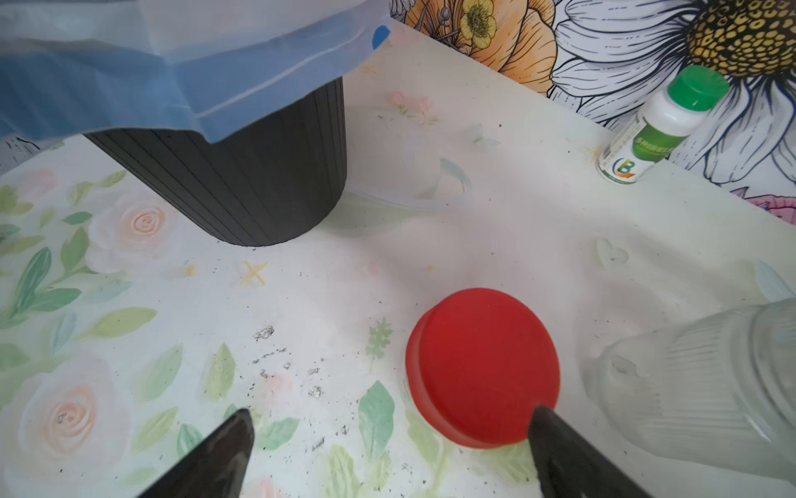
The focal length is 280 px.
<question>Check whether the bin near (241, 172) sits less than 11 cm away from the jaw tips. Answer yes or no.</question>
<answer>no</answer>
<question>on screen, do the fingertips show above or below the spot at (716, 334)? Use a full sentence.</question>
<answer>In the shot, the fingertips are below the spot at (716, 334).</answer>
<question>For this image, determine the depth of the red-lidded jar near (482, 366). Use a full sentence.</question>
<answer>The scene depth at the red-lidded jar near (482, 366) is 12.6 cm.</answer>
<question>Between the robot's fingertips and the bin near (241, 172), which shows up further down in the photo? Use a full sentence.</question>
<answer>In the photo, the robot's fingertips appear further down.</answer>
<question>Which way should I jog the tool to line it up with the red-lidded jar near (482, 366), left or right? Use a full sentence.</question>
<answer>Aligning the TCP with the red-lidded jar near (482, 366) requires a shift to the right.</answer>
